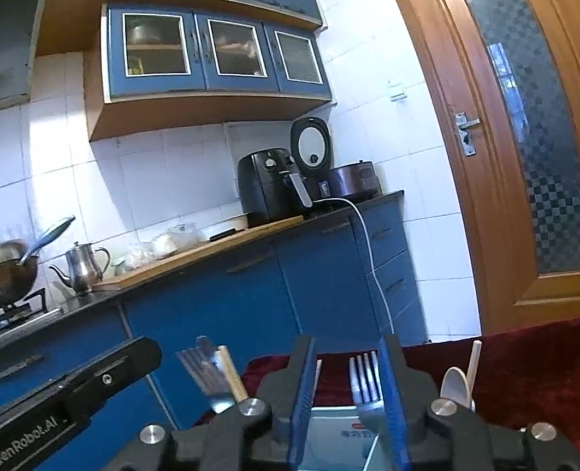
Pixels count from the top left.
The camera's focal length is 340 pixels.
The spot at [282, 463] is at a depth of 7 centimeters.
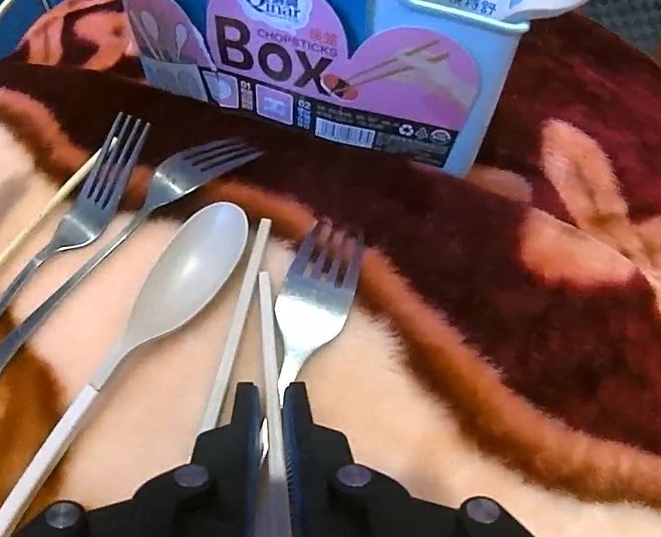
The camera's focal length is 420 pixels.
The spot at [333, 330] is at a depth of 14 centimeters.
